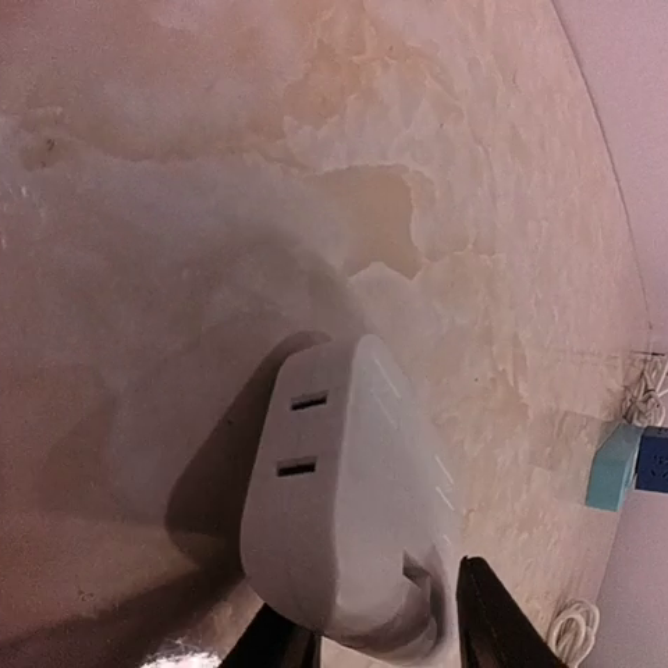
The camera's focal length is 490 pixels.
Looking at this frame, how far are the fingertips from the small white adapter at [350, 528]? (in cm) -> about 3.8 cm
